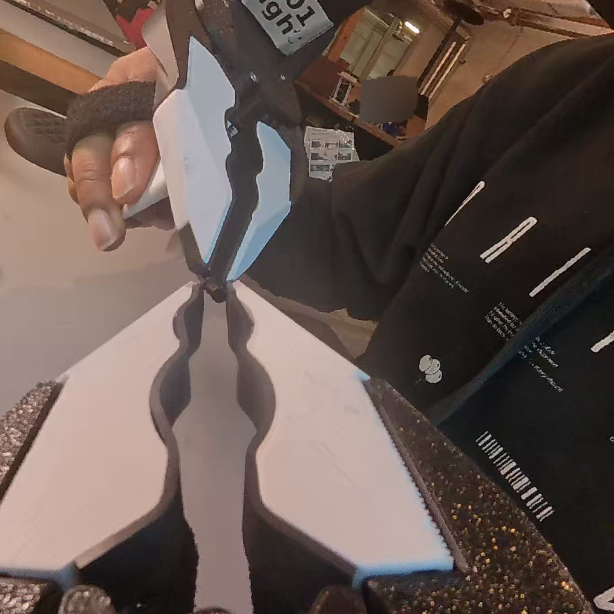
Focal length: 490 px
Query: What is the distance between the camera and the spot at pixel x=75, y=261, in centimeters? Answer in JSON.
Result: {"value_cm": 34.8}
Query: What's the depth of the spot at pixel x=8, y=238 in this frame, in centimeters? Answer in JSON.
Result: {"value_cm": 32.2}
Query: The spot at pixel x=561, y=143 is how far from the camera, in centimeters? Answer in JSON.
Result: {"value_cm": 33.2}
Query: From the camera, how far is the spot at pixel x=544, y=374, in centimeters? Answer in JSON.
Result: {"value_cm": 27.3}
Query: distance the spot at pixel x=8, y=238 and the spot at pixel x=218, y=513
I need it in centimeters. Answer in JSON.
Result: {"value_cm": 24.5}
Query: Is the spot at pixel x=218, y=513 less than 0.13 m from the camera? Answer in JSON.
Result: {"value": false}
